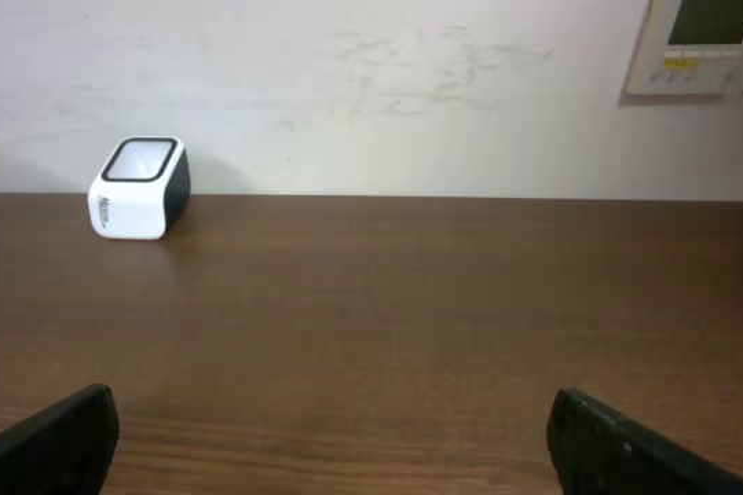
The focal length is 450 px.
[INFO] the scanner near (x=141, y=186) est. width: 11.9 cm
[INFO] the white wall panel near (x=702, y=44) depth estimate: 51.9 cm
